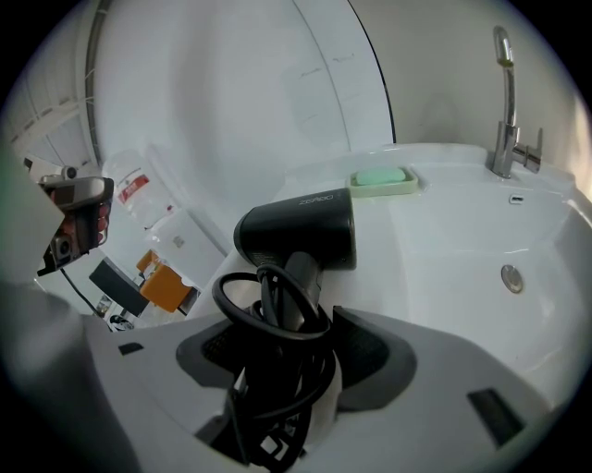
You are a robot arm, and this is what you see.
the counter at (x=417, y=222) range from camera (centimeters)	15.3
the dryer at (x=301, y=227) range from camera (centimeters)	11.3
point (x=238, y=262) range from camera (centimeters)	17.0
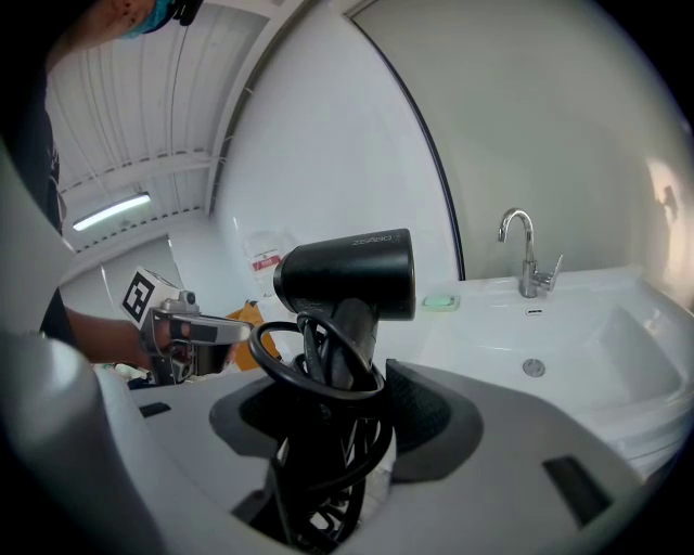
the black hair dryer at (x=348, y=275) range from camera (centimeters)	11.5
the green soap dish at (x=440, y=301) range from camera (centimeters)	50.1
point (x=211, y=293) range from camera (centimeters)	248.5
